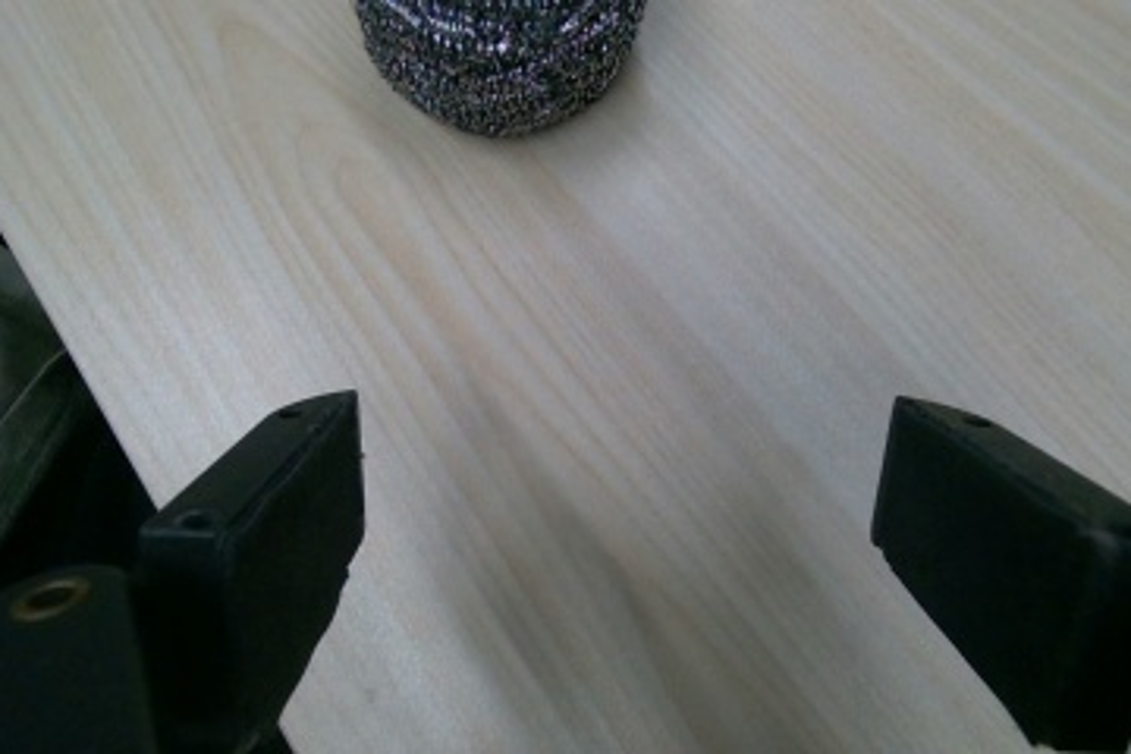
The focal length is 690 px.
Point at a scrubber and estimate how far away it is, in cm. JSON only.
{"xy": [504, 54], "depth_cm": 12.2}
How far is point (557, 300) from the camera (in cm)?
14.1
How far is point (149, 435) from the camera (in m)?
0.141
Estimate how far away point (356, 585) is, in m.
0.131
